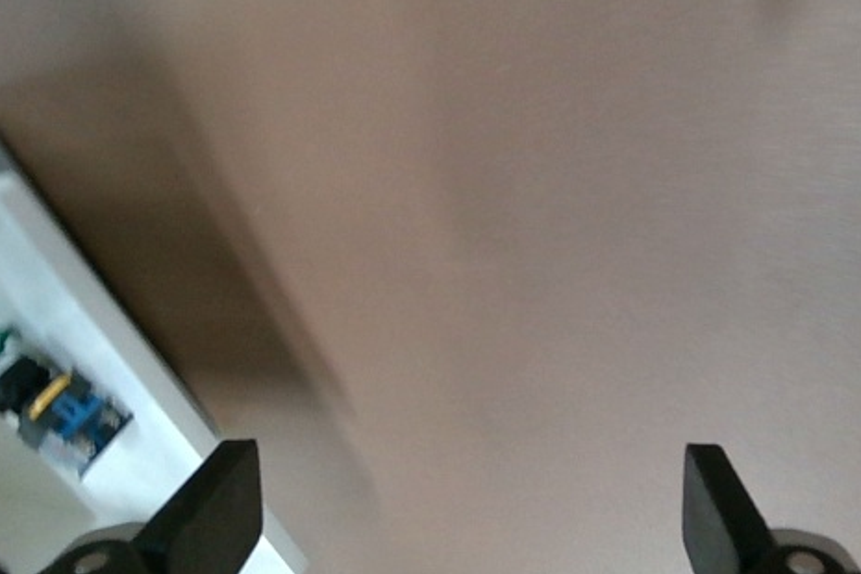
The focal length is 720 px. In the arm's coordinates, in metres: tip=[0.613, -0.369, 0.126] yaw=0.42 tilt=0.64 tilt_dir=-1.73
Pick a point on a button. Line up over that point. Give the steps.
Button: at (39, 399)
Going straight down, the gripper lands at: (621, 187)
Offset right in the picture ≈ -0.313 m
Offset up in the picture ≈ -0.173 m
Picture right, in the arm's axes = (cos(yaw), sin(yaw)) = (cos(0.42), sin(0.42)) = (0.913, 0.408)
Picture up, in the arm's axes = (-sin(yaw), cos(yaw)) = (-0.408, 0.913)
Move = offset right × picture right + offset up × picture up = -0.313 × (0.913, 0.408) + (-0.173) × (-0.408, 0.913) = (-0.215, -0.286) m
New position = tip + move = (0.613, -0.369) + (-0.215, -0.286) = (0.398, -0.655) m
Length of the move = √((-0.215)² + (-0.286)²) = 0.358 m
Lined up before moving (within 0.02 m)? 0.358 ≥ 0.02, so no
